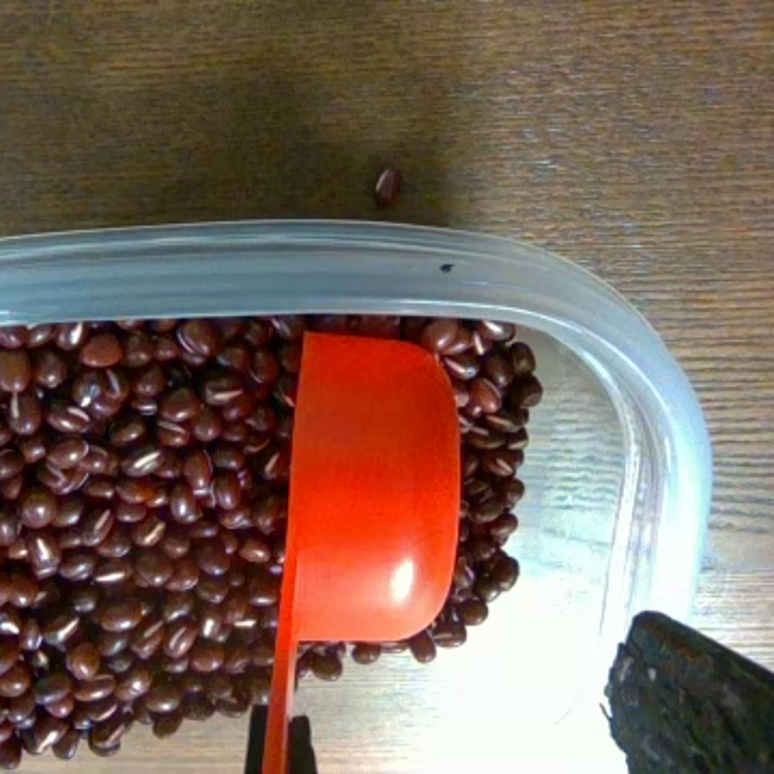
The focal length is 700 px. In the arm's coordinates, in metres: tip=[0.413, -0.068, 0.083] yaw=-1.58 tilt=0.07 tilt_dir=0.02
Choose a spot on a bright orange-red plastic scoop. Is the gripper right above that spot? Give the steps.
Bright orange-red plastic scoop: at (375, 431)
Spot straight below the gripper: (290, 562)
Offset right in the picture ≈ 0.013 m
Offset up in the picture ≈ 0.019 m
Picture right, in the arm's axes = (cos(yaw), sin(yaw)) = (cos(-1.58), sin(-1.58)) = (-0.009, -1.000)
Picture up, in the arm's axes = (-sin(yaw), cos(yaw)) = (1.000, -0.009)
Move = offset right × picture right + offset up × picture up = 0.013 × (-0.009, -1.000) + 0.019 × (1.000, -0.009) = (0.019, -0.013) m
Target = tip + move = (0.413, -0.068) + (0.019, -0.013) = (0.432, -0.081) m
Distance to move = √(0.019² + (-0.013)²) = 0.023 m
Lined up (within 0.02 m)? 0.023 ≥ 0.02, so no
